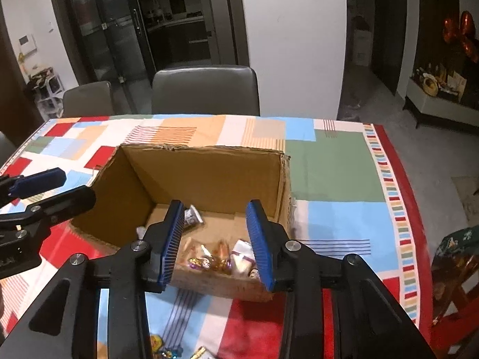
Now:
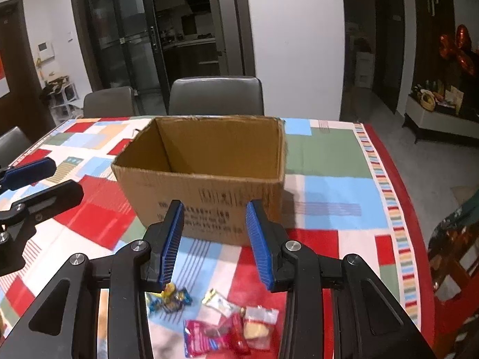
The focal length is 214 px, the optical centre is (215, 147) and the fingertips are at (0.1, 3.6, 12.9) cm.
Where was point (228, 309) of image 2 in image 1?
out of view
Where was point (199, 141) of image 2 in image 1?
[179, 171]
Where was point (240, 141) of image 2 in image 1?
[230, 174]
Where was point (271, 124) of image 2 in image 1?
[270, 158]
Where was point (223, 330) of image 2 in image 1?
out of view
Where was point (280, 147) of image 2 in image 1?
[281, 186]
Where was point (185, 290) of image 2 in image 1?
[172, 348]
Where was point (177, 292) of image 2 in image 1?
[164, 350]
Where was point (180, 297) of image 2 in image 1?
[167, 355]
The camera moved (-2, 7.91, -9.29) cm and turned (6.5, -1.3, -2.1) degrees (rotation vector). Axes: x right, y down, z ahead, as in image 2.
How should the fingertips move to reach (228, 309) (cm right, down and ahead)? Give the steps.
Match in image 1: out of view, so can't triangulate
Estimated depth ~ 21.5 cm
Right of the camera ~ 1.7 cm
Down from the camera ~ 20.7 cm
Offset = (right, down, depth) - fingertips = (1.7, 20.7, 21.5) - (0.1, 3.6, 12.9) = (1.6, 17.1, 8.6) cm
Would the fingertips close on that exact spot? no
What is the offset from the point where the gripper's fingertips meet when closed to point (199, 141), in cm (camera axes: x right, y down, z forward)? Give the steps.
Match in image 1: (179, 171)
Lens distortion: small
Without the rotation = (179, 171) rotated by (-6.5, 1.3, 2.1) degrees = (182, 195)
Parallax in y = 195 - 141 = 54 px
Pixels from centre = 195 - 147 = 48 px
Depth = (focal length * move down - pixels from centre * move ahead) / parallax = (214 * 7.91 - 48 * (-9.29)) / 54 = (1692.74 - (-445.92)) / 54 = 2138.66 / 54 = 39.6 cm
Right of the camera ~ -2.9 cm
Down from the camera ~ -1.3 cm
Offset = (right, down, depth) - fingertips = (-2.9, -1.3, 39.6) - (0.1, 3.6, 12.9) = (-3.0, -4.9, 26.7) cm
Would the fingertips close on that exact spot? no
